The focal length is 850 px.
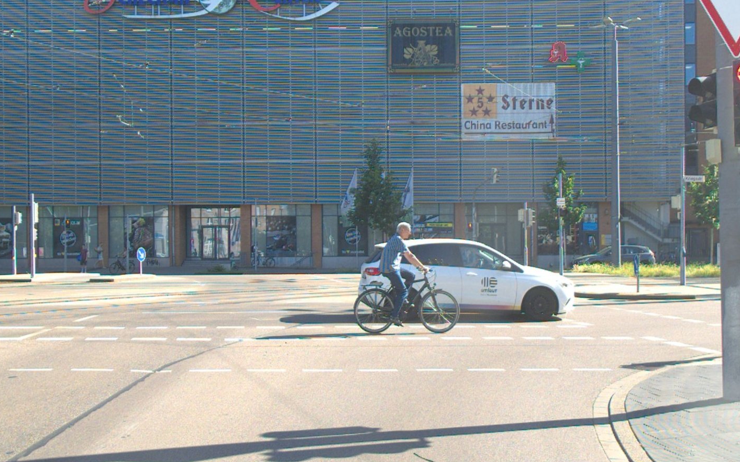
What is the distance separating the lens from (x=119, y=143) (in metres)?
63.2

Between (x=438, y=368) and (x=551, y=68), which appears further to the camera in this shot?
(x=551, y=68)

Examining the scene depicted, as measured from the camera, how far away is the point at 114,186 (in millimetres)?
63036

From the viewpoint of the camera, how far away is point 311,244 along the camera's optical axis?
63.4 meters

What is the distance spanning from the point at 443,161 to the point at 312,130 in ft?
32.9

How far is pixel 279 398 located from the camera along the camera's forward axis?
8458 millimetres

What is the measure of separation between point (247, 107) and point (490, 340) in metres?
52.0

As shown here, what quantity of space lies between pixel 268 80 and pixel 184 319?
1910 inches

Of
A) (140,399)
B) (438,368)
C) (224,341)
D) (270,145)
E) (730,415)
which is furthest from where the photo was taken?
(270,145)

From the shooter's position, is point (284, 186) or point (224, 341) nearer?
point (224, 341)

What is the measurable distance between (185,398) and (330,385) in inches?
65.9

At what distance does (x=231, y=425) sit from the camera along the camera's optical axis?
288 inches

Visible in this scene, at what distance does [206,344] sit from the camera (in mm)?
12678

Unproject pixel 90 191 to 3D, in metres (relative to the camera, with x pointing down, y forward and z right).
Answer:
(-2.82, 63.05, -20.85)

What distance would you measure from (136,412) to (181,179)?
186 feet

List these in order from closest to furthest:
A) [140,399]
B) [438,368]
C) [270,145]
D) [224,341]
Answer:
1. [140,399]
2. [438,368]
3. [224,341]
4. [270,145]

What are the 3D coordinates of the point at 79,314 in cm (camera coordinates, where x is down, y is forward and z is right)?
(165, 1739, -601)

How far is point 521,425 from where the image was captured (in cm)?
736

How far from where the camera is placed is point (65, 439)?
6.68 metres

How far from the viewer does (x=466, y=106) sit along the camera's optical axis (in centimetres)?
6284

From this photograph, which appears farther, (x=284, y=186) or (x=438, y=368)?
(x=284, y=186)

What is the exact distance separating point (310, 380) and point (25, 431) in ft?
11.3

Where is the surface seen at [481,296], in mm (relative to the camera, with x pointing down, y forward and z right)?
(1215, 16533, 2174)
